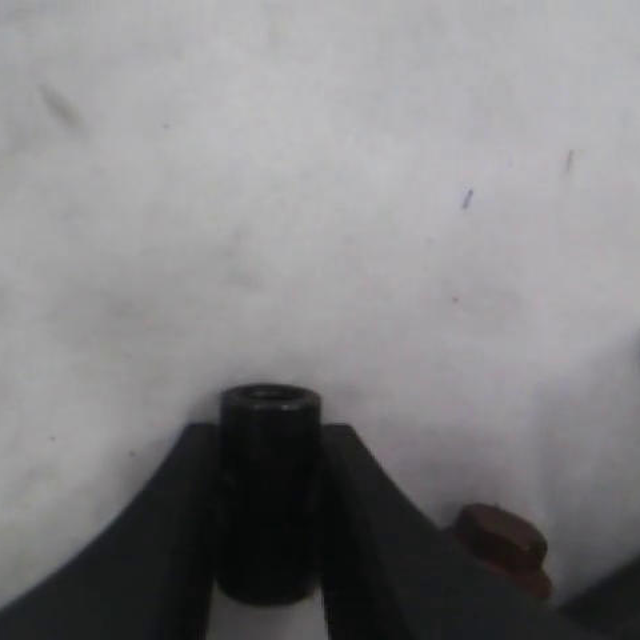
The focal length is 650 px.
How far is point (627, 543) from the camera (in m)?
0.133
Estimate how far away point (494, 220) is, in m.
0.127
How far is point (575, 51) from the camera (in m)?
0.127
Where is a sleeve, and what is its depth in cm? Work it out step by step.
Position in the image: (271, 514)
Opposite edges: (265, 606), (271, 385)
Size in pixels = √((271 − 265)² + (606 − 385)²) = 221 px
Actual size ≈ 3.5 cm
Distance from the camera = focal length × actual size ÷ size in pixels = 650 × 3.5 ÷ 221 = 10.3 cm
